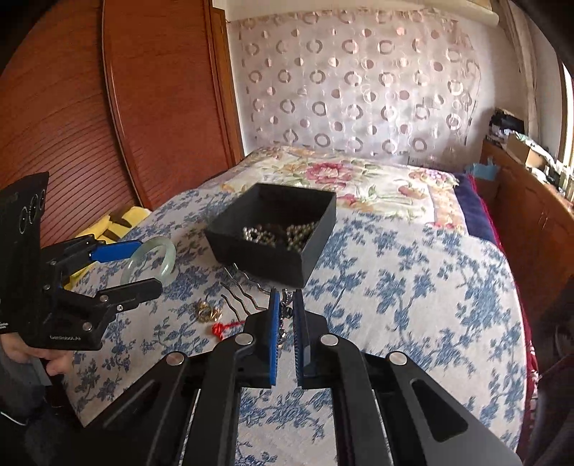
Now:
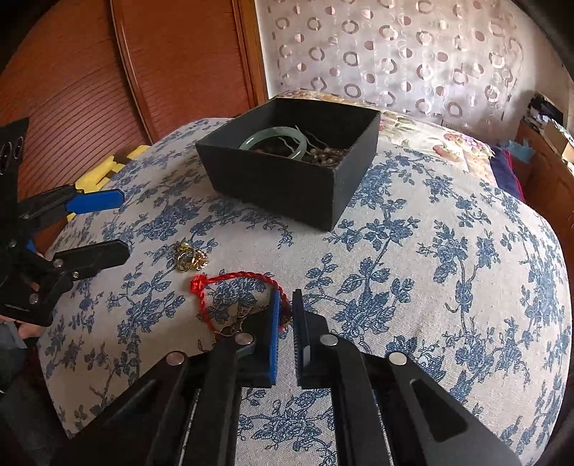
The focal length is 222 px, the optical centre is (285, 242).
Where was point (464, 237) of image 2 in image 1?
[403, 278]
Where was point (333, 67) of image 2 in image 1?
[303, 118]
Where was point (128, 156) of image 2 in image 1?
[123, 217]
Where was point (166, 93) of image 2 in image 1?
[152, 154]
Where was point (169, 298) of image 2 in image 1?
[196, 341]
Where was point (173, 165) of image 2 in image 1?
[176, 237]
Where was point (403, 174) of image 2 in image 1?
[357, 236]
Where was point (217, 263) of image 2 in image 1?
[229, 315]
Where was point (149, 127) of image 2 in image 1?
[137, 186]
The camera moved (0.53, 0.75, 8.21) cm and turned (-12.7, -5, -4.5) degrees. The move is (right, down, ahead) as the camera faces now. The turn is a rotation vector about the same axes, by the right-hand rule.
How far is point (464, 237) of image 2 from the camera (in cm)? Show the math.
In image 1: (403, 278)
Lens distortion: too large to triangulate
Estimated depth: about 14.2 cm
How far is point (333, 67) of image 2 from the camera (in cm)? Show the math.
In image 1: (303, 118)
Lens distortion: too large to triangulate
Estimated depth: about 148.7 cm
